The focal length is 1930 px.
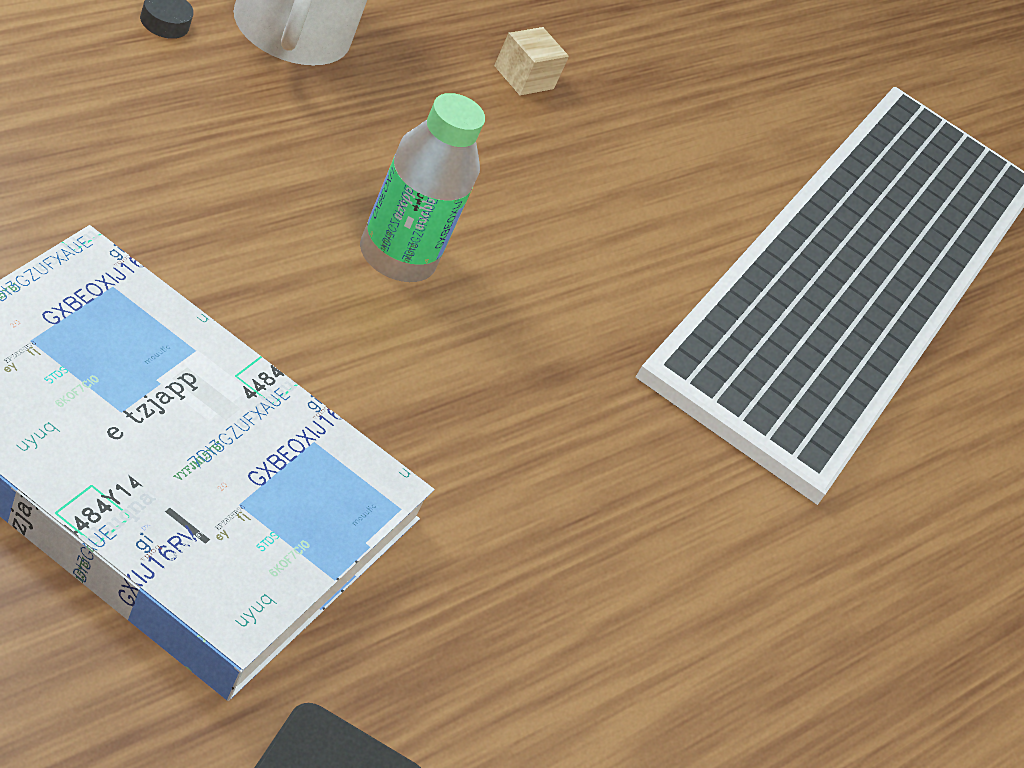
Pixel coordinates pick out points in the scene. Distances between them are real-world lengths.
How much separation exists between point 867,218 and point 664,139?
0.486 ft

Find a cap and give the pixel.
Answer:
[167,17]

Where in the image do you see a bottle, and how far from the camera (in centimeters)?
(425, 191), 108.3 centimeters

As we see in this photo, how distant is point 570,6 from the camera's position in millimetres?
1393

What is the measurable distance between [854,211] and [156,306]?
1.713 ft

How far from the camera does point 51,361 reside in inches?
37.89

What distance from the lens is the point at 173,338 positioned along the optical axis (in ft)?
3.287

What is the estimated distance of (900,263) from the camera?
1.296m

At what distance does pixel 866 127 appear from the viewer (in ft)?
4.580

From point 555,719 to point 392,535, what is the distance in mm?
126

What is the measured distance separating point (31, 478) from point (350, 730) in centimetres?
19.1

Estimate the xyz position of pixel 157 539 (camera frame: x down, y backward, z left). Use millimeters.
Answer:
(73, -911, 167)

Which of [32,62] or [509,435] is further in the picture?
[32,62]

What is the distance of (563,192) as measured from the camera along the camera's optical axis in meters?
1.243

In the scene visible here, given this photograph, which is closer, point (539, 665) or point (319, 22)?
point (539, 665)

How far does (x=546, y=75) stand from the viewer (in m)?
1.297

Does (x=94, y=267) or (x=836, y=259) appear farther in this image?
(x=836, y=259)

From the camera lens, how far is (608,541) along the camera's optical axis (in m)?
1.049

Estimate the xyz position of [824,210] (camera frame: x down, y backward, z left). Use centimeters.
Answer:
(-11.7, -130.3, -21.1)
